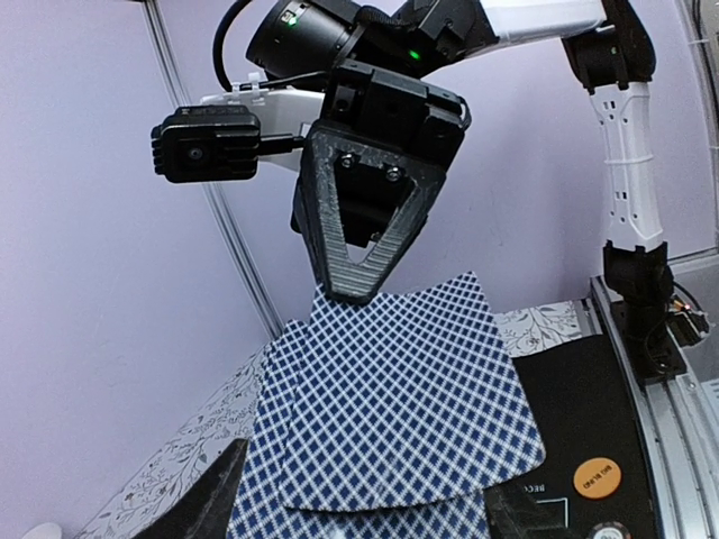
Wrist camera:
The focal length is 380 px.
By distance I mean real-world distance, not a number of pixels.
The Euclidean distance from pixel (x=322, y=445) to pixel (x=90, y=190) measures 28 in.
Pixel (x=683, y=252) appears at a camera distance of 21 in.
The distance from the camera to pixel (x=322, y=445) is 3 in.
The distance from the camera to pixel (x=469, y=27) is 9 in.
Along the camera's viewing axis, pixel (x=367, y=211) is 7 in out.
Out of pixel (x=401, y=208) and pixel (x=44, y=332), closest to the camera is pixel (x=401, y=208).
